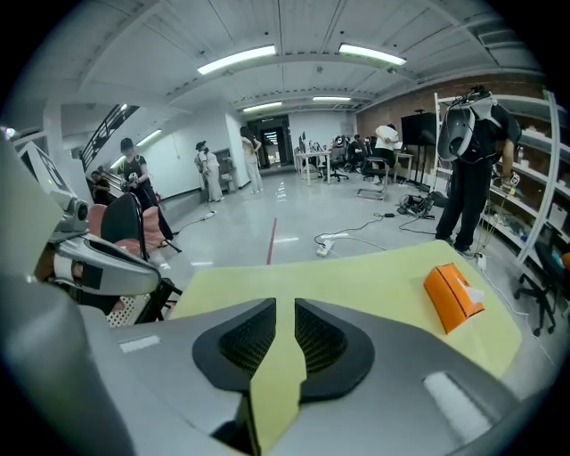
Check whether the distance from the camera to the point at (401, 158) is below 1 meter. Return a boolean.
False
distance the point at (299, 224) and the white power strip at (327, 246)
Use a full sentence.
The point at (299, 224) and the white power strip at (327, 246) sit about 0.52 meters from each other.
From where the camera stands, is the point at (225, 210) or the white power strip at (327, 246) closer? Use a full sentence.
Comparing the point at (225, 210) and the white power strip at (327, 246), the smaller distance from the camera belongs to the white power strip at (327, 246).
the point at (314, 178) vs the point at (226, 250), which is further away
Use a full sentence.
Of the pair the point at (314, 178) and the point at (226, 250), the one farther out is the point at (314, 178).
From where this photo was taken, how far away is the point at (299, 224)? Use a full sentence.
The point at (299, 224) sits 1.51 meters from the camera.
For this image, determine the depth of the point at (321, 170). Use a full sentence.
In camera coordinates, the point at (321, 170) has a depth of 3.96 meters.
